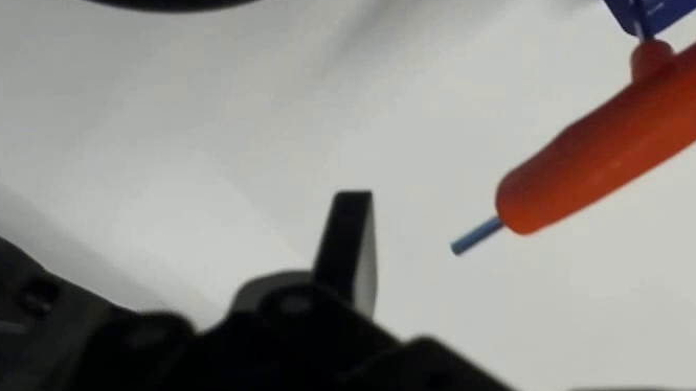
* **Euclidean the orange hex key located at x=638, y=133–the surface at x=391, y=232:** 17.8 centimetres
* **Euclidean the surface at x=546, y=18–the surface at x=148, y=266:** 22.0 centimetres
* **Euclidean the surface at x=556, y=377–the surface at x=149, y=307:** 21.8 centimetres
